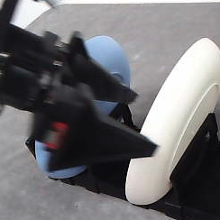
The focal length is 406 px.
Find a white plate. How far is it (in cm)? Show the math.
Position in the image: (182, 117)
Edges: (130, 201), (216, 45)
Size in the image = √((216 - 130)² + (201 - 45)²) = 178 px
Real size ≈ 17.7 cm
Depth = focal length × real size / size in the image = 406 × 17.7 / 178 = 40.4 cm
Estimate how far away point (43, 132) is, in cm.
31.2
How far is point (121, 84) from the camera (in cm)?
39.9
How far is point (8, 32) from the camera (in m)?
0.310
